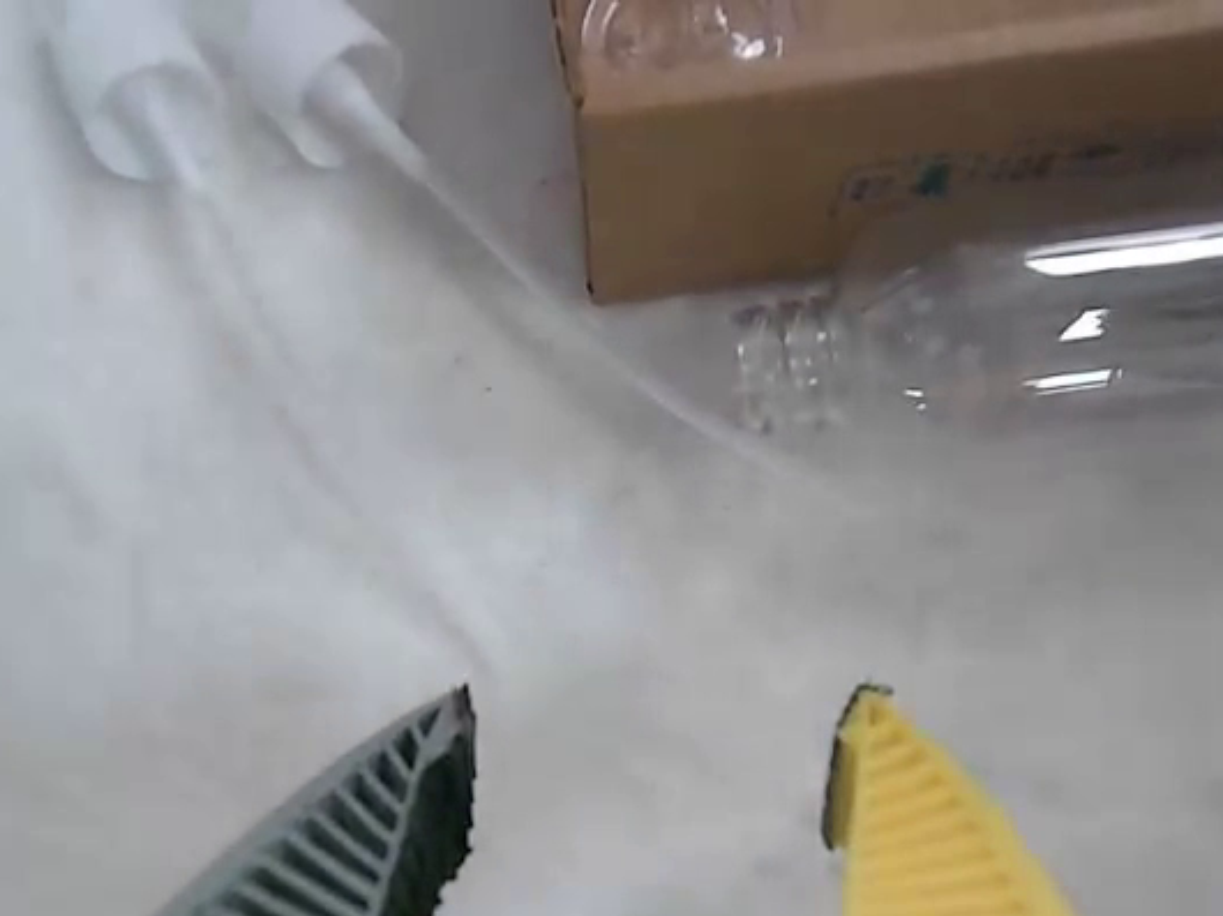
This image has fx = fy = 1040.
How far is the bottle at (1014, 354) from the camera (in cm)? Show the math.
Real span: about 3.2 cm
Edges: (1006, 236), (1019, 422)
Apparent span = sqrt((1019 - 1006)^2 + (422 - 236)^2) = 186 px
Depth = focal length * real span / apparent span = 1040 * 3.2 / 186 = 17.9 cm
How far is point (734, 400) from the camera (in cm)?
18.1
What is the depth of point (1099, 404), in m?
0.174
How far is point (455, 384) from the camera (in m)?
0.187
